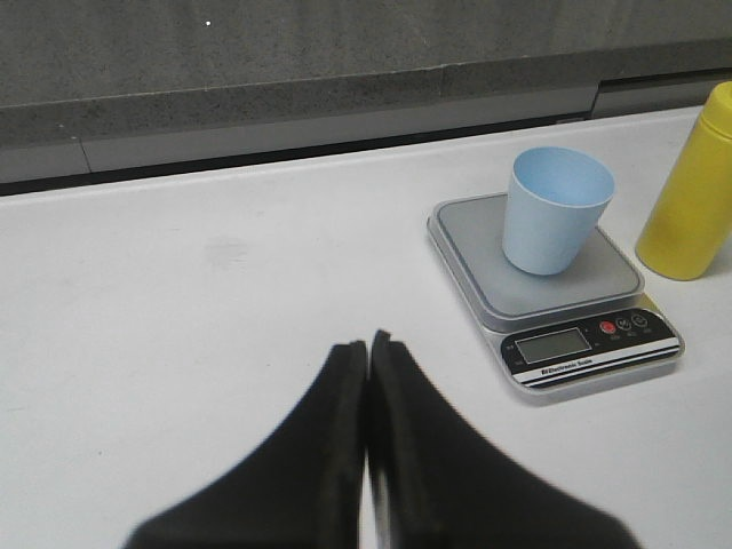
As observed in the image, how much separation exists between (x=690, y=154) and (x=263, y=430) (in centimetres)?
38.9

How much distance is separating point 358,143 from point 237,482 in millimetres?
605

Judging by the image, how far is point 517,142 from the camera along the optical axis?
0.67 metres

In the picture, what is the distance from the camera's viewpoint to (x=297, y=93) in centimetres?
57.0

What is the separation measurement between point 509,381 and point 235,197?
329mm

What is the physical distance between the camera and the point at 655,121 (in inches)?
28.24

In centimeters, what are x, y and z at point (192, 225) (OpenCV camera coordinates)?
(-16.8, -2.2, 54.4)

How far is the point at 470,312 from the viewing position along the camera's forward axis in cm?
47.4

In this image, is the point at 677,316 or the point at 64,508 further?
the point at 677,316

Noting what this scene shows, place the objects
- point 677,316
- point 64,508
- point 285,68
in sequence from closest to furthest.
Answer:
point 64,508, point 677,316, point 285,68

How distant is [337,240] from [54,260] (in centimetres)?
25.4

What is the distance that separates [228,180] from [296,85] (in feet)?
0.41

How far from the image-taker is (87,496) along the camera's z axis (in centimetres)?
35.4

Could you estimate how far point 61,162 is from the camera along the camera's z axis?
1.869ft

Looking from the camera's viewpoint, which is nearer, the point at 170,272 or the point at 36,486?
the point at 36,486

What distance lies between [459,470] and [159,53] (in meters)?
0.62

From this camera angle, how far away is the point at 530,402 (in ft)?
1.35

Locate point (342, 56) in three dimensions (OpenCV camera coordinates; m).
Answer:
(-0.026, -0.206, 0.603)

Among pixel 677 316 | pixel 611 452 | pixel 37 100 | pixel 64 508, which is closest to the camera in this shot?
pixel 64 508

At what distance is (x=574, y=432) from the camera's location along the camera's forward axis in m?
0.40

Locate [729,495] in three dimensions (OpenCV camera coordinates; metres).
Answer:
(0.235, 0.160, 0.366)

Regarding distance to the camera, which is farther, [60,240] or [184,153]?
[184,153]

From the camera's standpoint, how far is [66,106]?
51.8cm
